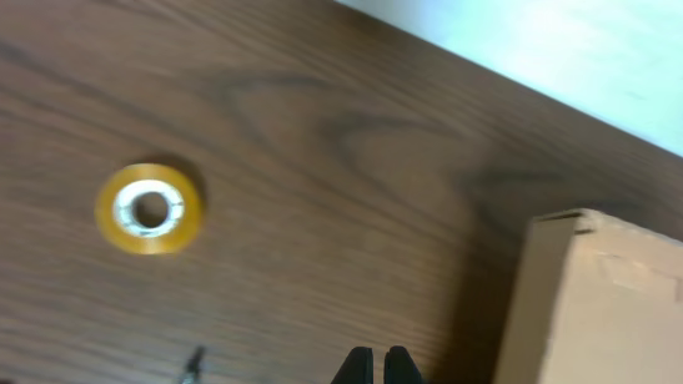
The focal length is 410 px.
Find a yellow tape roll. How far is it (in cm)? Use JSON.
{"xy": [141, 180], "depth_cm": 24.3}
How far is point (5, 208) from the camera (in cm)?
23.9
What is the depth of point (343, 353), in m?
0.29
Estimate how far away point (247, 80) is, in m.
0.29
